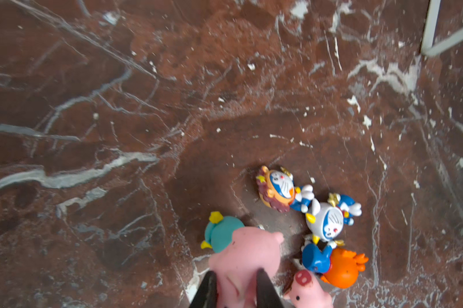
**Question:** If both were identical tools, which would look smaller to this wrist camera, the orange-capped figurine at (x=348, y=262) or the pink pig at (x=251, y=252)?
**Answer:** the orange-capped figurine

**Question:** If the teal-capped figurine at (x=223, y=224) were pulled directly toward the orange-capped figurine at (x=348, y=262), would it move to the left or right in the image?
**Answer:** right

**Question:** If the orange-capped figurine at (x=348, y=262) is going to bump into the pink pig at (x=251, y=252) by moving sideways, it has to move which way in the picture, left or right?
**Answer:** left

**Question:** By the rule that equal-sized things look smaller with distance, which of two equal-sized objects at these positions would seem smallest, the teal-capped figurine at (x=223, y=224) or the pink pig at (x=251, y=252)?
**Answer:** the teal-capped figurine

